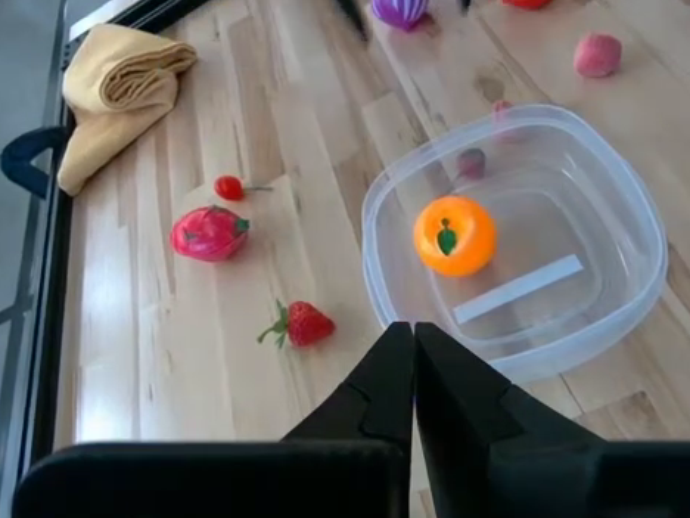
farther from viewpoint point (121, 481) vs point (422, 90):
point (422, 90)
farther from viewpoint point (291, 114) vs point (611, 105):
point (291, 114)
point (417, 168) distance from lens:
382 mm
